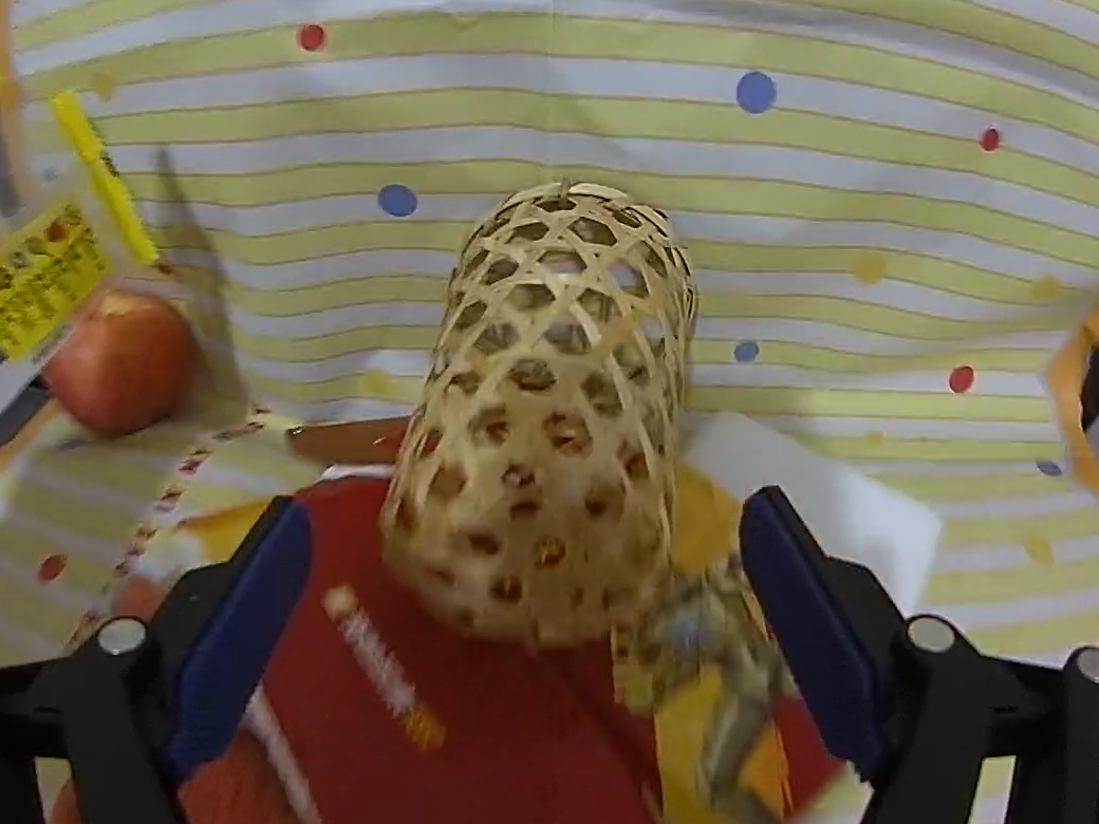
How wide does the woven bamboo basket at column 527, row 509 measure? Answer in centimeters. 6.6 centimetres
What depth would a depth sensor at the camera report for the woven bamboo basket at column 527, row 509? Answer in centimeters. Its depth is about 13.6 centimetres.
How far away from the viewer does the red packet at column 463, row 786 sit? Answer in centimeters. That's 13.2 centimetres.
